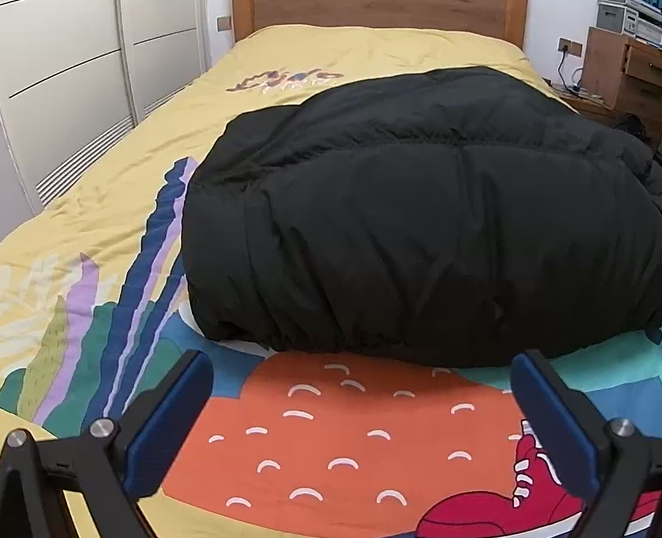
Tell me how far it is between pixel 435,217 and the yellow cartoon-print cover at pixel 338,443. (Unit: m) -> 0.187
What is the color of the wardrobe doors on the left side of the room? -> White or off-white
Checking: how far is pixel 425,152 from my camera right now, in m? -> 0.273
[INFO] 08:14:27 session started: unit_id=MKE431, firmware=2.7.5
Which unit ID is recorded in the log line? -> MKE431
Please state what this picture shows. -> The picture shows a puffy black padded item resting on a brightly patterned bed, with the two fingers of a gripper in the foreground.
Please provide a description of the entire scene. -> The scene is a bedroom viewed from behind a two-fingered gripper, with a bed covered in a colorful printed cloth and a bulky black padded item lying on top of it. A wooden headboard stands at the far end of the bed. Pale cabinet doors are visible on the left, and brown wooden furniture is visible on the right.
